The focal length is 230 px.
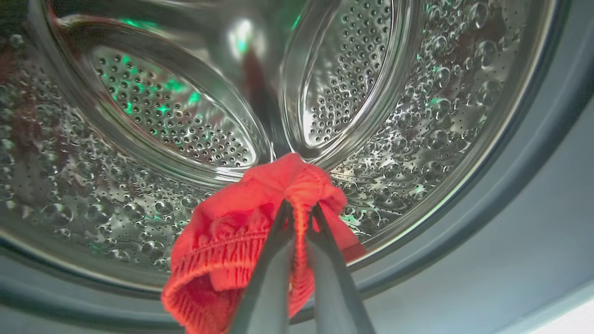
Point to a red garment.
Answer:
(222, 251)

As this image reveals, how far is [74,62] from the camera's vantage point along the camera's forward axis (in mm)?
237

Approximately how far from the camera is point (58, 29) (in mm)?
217

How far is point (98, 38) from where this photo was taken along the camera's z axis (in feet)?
0.781

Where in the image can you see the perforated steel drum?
(177,130)

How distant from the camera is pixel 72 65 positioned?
0.236 meters
